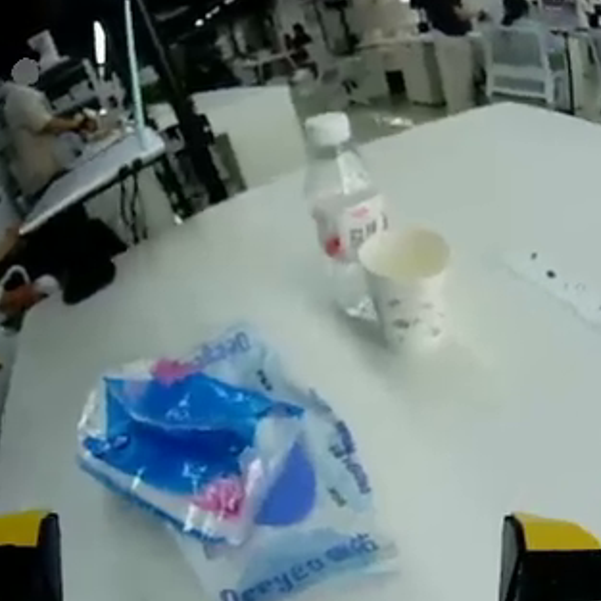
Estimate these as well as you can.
How long is the paper cup in reality? (Unit: millimetres)

95 mm

What distance separates the paper cup from the camera? (Unit: millimetres)

285 mm

